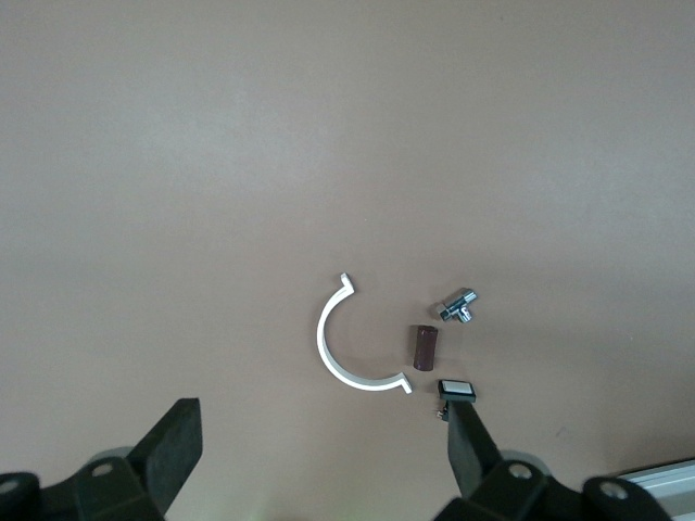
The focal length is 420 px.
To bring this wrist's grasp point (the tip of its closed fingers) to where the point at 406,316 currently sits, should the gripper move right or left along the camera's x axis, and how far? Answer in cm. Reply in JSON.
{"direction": "right", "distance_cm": 9.2}

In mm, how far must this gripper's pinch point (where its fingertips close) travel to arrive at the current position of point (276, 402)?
521

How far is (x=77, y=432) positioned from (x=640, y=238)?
35.77 inches

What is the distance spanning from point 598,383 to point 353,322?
380mm

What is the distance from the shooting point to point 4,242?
627mm

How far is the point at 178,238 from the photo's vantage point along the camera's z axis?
616 mm

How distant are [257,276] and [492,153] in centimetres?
37.5

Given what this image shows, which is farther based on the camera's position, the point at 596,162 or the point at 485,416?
the point at 485,416

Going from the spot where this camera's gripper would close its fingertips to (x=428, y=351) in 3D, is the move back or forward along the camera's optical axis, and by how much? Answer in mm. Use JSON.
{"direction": "forward", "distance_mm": 438}

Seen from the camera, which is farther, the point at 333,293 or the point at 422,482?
the point at 422,482

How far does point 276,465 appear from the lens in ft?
2.197

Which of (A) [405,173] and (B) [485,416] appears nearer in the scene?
(A) [405,173]

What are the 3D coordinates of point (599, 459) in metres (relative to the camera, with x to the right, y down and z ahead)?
(0.386, 0.302, 0.646)

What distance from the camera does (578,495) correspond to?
4.02 inches

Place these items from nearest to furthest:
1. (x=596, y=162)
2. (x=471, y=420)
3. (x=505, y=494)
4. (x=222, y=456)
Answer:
(x=505, y=494) → (x=471, y=420) → (x=596, y=162) → (x=222, y=456)

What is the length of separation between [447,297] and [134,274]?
18.42 inches

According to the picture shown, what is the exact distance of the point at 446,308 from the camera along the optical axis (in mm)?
598

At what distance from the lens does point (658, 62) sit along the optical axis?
551mm

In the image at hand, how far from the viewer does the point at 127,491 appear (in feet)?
0.338

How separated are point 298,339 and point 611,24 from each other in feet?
1.986

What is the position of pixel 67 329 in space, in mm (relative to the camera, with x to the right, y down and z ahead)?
(-439, 100, 646)

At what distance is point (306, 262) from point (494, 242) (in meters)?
0.271

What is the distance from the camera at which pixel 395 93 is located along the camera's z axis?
0.571 metres

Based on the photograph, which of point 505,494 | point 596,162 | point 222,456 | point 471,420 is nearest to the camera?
point 505,494

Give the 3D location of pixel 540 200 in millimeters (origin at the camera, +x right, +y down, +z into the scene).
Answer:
(264, -91, 586)

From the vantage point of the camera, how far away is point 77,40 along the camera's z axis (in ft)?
1.890

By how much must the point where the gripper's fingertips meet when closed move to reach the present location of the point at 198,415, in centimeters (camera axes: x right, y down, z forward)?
(-5.2, -0.1, 0.6)
